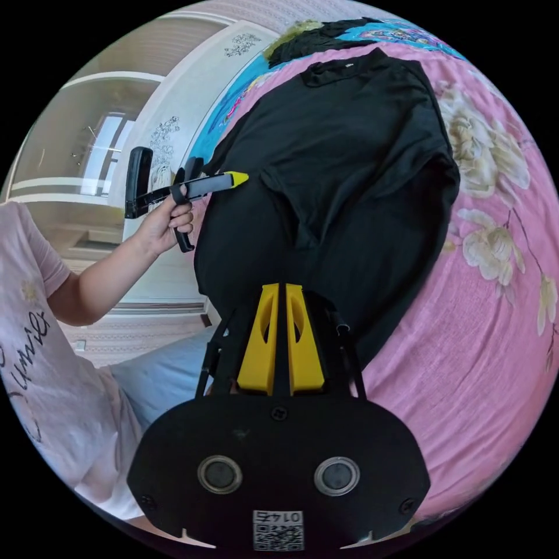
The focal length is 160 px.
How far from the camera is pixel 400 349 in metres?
0.12

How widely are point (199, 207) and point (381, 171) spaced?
53.3 centimetres

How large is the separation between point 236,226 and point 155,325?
1567 mm

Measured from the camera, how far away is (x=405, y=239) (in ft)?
0.38

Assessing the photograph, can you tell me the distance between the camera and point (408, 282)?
115 mm

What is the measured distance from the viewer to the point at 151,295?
52.15 inches

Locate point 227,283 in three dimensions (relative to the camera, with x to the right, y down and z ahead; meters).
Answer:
(-0.101, -0.004, 0.307)

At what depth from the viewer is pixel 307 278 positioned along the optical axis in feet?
0.63

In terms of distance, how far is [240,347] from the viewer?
72mm

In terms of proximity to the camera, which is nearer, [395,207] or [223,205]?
[395,207]

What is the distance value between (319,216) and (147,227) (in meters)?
0.27

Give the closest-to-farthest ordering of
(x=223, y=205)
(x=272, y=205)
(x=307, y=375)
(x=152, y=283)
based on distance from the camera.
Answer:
(x=307, y=375), (x=272, y=205), (x=223, y=205), (x=152, y=283)

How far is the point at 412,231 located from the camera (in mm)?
112

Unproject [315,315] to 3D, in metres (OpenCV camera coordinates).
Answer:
(0.020, 0.017, 0.090)

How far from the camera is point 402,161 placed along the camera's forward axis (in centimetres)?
10.6

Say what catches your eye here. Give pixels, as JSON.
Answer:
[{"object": "pink bedspread", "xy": [483, 361]}, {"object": "white cabinet door", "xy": [175, 133]}]

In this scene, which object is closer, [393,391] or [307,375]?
[307,375]

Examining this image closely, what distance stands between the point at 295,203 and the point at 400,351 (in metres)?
0.20
